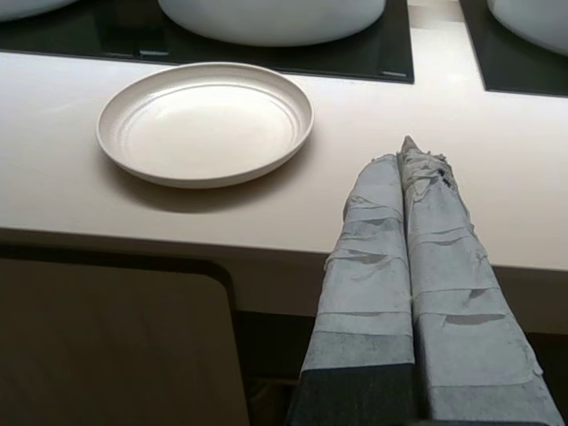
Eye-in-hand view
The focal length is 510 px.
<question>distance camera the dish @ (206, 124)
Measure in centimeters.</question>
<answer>Approx. 49.9 centimeters.</answer>
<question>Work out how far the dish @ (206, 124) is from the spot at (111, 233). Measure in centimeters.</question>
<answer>Approx. 14.7 centimeters.</answer>
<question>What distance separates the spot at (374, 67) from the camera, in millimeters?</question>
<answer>Approx. 589 millimeters.</answer>
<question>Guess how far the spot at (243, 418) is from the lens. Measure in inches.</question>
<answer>Approx. 22.5 inches.</answer>
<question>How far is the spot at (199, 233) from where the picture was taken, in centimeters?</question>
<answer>Approx. 41.0 centimeters.</answer>
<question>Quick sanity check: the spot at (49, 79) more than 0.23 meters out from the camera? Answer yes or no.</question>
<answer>Yes.</answer>
